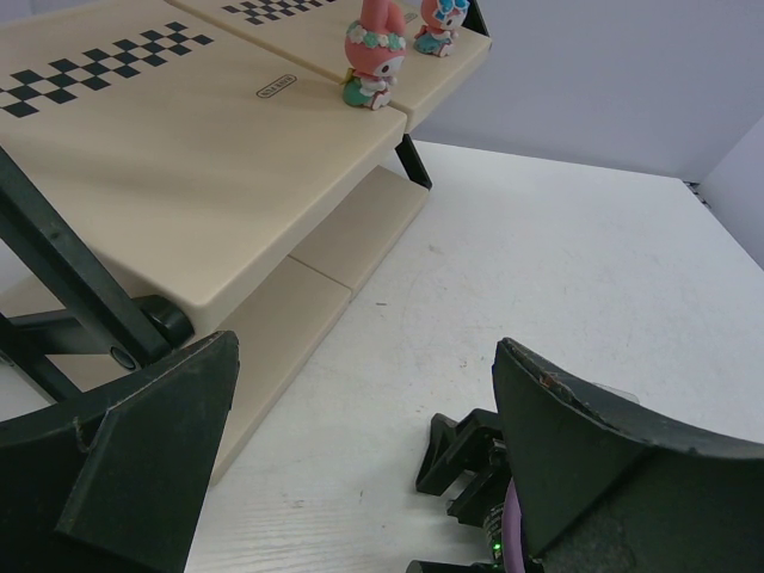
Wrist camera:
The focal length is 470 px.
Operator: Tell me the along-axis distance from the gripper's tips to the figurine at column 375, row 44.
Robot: Looks like 22.8 centimetres.
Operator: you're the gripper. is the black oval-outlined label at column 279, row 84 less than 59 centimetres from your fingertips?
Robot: Yes.
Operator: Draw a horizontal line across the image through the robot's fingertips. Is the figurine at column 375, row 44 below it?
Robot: No.
